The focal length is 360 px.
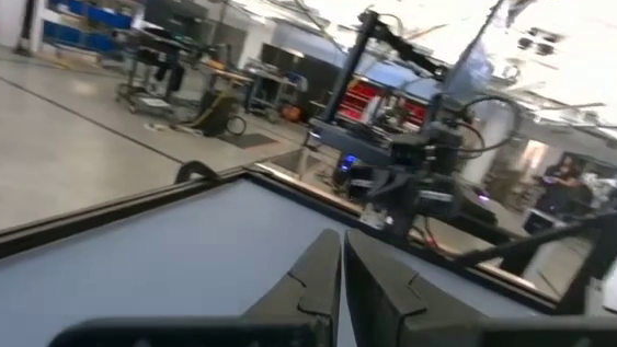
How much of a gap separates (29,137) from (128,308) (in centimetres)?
322.7

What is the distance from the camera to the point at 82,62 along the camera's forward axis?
5.286 metres

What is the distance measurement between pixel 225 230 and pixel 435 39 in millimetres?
4340

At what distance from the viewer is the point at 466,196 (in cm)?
110.2

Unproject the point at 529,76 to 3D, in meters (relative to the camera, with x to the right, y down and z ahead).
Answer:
(2.640, -1.162, 4.218)

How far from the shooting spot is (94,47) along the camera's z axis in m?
5.212

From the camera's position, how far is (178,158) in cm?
355.0

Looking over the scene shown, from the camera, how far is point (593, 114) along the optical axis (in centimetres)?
412.2

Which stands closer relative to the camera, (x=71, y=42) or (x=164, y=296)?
(x=164, y=296)

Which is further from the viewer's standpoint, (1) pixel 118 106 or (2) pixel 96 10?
(2) pixel 96 10

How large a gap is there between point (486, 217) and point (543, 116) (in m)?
4.060

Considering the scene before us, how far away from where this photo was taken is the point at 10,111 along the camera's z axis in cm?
316.9

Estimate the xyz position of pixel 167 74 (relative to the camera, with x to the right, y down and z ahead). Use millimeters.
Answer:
(-1888, -1314, 4761)

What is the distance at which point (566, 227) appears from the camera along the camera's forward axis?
0.661 metres

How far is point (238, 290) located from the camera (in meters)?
0.418

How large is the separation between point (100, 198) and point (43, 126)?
4.593 ft

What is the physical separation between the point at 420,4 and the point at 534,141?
2.146 meters

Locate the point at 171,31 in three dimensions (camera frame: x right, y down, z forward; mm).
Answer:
(-1746, -1812, 4547)

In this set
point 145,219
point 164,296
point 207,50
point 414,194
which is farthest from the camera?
point 207,50

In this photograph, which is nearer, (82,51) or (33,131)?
(33,131)

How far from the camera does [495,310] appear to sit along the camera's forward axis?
0.625 m

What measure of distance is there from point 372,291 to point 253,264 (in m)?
0.434

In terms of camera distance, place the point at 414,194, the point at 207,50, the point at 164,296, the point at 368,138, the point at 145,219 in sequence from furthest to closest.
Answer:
the point at 207,50
the point at 368,138
the point at 414,194
the point at 145,219
the point at 164,296
